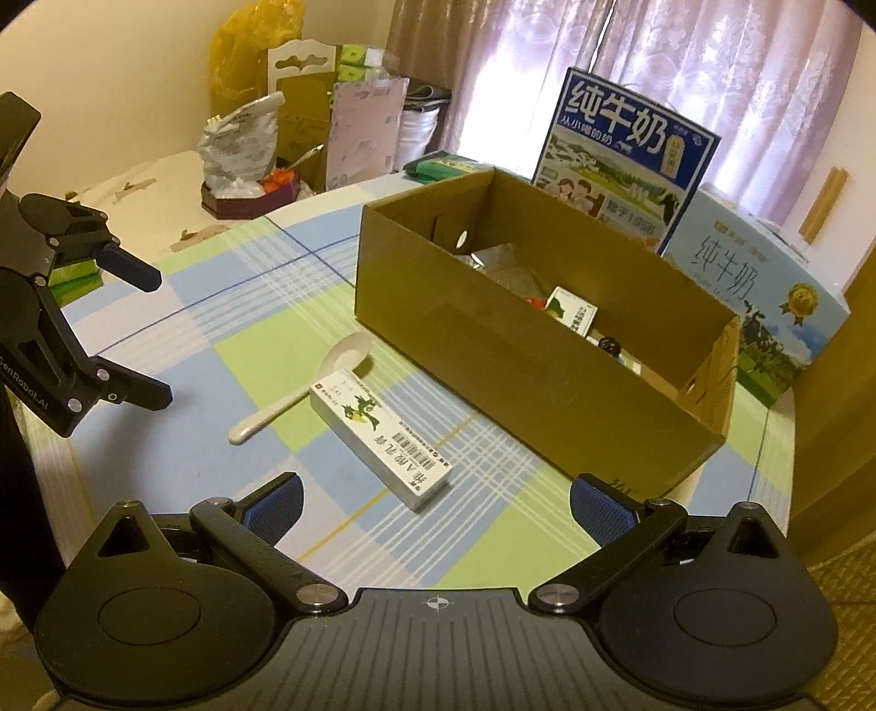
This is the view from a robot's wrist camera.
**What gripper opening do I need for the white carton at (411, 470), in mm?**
44

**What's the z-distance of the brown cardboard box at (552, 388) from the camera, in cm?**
30

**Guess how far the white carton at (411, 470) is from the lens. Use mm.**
288

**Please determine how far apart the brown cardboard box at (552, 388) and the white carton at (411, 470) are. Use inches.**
5

